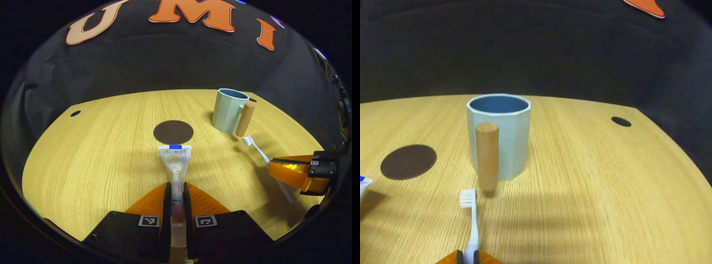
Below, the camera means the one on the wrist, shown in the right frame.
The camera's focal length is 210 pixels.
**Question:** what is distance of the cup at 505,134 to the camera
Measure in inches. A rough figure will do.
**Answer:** 8 in

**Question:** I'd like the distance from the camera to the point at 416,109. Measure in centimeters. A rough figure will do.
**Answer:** 43 cm

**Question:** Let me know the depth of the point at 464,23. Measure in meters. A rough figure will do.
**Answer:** 0.40 m

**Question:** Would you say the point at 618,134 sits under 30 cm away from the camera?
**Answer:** no

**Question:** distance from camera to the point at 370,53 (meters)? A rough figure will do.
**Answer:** 0.39 m

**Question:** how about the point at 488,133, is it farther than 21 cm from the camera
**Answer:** no

